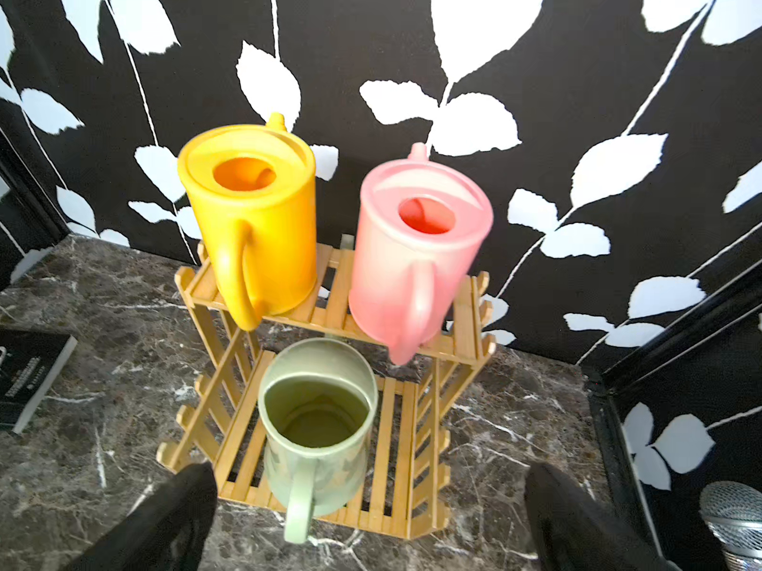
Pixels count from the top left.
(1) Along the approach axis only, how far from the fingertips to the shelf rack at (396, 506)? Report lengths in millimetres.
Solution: approximately 211 mm
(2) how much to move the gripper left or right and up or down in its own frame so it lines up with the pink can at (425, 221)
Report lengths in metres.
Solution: right by 0.042 m; up by 0.027 m
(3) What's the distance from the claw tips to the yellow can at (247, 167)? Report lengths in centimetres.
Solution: approximately 21.8 cm
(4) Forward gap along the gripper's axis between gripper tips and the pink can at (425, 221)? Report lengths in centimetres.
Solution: approximately 17.2 cm
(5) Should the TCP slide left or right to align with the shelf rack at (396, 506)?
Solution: right
